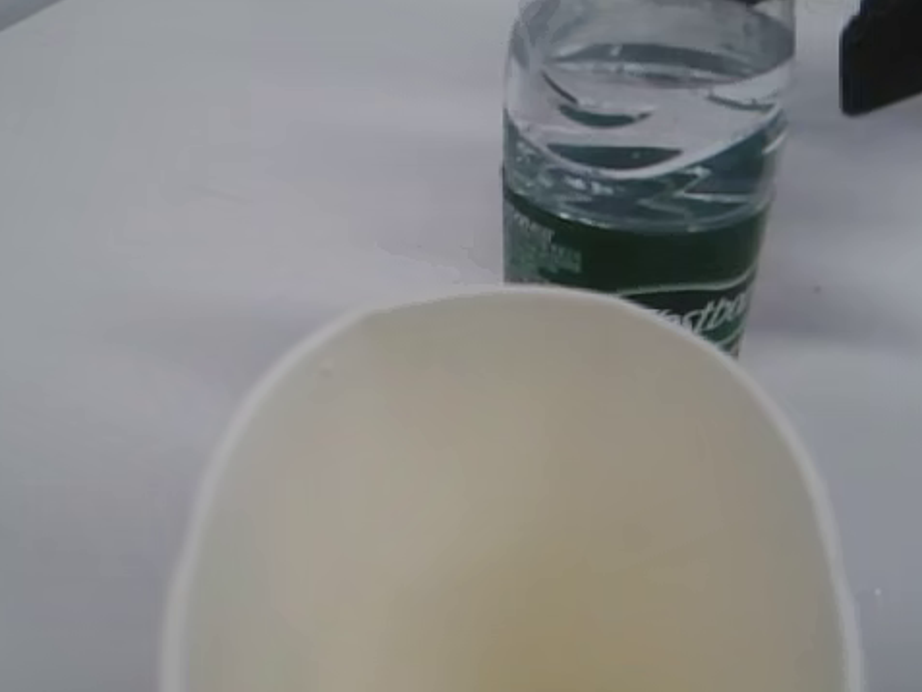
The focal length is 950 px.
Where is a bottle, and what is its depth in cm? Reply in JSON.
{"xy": [642, 111], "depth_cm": 19.3}
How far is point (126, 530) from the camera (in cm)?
24.1
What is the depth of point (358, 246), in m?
0.347
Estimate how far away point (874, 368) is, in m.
0.289
